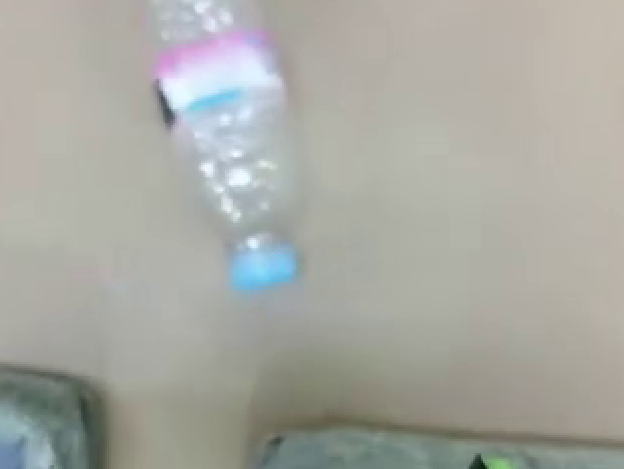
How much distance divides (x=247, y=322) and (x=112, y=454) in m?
0.098

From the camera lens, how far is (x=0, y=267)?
1.160 ft

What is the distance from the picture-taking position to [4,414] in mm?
272

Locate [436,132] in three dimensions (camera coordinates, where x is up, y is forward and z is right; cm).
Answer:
(5.3, 37.2, 6.5)

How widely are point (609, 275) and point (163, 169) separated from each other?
0.242 metres

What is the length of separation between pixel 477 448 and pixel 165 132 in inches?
8.72

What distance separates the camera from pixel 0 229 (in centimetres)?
35.5

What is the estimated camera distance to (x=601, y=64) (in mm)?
381

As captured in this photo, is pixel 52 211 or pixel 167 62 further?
pixel 52 211

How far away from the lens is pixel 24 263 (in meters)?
0.355

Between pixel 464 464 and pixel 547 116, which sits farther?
pixel 547 116

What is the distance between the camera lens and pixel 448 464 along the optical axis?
309 millimetres

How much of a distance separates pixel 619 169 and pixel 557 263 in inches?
2.54

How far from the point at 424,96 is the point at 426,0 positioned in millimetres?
54

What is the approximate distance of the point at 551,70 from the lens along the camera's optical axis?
0.378 meters

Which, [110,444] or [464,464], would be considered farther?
[110,444]

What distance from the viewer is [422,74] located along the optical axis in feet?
1.225

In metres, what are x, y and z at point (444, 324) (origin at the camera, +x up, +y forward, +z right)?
(-0.045, 0.366, 0.068)

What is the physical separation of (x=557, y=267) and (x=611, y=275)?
33 mm

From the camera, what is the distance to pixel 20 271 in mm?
354

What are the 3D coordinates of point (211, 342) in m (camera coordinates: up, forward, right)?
(-0.054, 0.358, -0.050)
